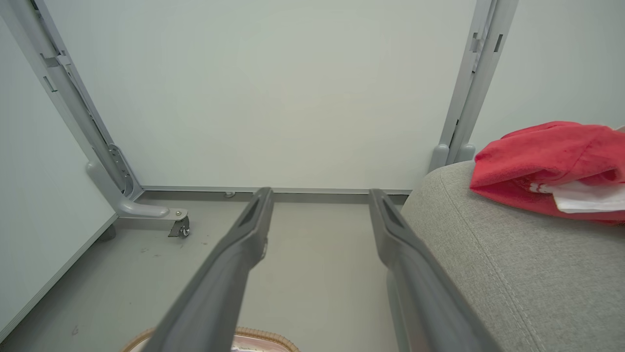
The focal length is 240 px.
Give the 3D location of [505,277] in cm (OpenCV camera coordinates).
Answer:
(19.5, 10.3, 23.3)

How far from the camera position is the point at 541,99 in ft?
1.841

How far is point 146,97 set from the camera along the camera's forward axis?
633 millimetres

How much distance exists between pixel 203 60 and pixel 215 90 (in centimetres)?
7.3

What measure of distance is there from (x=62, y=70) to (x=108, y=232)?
0.468 metres

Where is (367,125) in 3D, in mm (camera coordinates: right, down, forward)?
(150, -132, 638)

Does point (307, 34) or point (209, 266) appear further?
point (307, 34)

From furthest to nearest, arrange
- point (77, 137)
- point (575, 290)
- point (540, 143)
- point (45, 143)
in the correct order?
point (77, 137), point (45, 143), point (540, 143), point (575, 290)

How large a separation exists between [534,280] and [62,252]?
889 millimetres

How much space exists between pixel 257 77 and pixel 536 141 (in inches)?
21.52

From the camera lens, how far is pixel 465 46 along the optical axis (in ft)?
1.704

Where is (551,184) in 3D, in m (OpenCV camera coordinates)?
(0.256, 0.010, 0.245)

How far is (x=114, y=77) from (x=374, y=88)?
26.45 inches

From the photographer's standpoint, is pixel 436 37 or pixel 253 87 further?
pixel 253 87

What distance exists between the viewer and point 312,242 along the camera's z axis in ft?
2.277

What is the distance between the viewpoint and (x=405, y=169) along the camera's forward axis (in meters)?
0.704

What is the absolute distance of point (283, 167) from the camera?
735mm

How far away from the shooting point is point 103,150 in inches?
27.96

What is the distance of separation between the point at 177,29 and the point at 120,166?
492mm

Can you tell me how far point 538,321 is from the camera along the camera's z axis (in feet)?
0.639

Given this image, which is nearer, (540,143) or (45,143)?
(540,143)

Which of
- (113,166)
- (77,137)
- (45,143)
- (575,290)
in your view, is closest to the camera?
(575,290)

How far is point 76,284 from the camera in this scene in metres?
0.610
